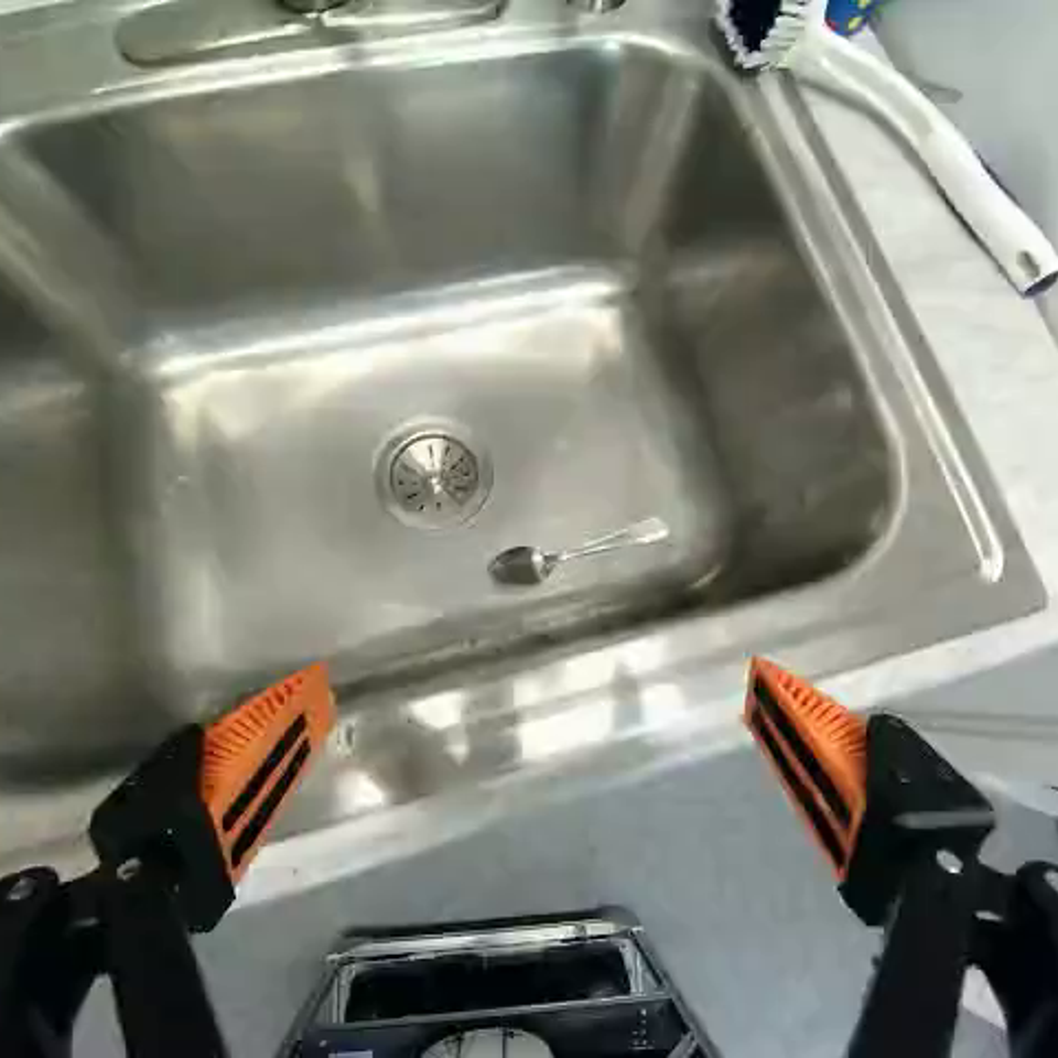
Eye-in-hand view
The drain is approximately 10 cm in width.
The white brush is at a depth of 34 cm.
